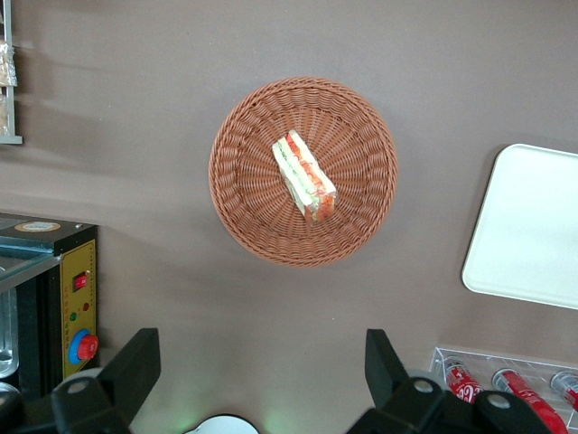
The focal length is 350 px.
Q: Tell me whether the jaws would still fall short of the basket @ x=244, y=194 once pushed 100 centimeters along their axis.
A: Nope
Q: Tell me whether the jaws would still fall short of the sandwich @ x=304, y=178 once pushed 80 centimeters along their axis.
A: Nope
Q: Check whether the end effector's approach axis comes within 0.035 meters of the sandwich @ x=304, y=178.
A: Nope
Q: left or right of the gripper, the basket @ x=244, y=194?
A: left
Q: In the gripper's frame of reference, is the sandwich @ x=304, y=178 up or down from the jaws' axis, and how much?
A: Up by 5.7 centimeters
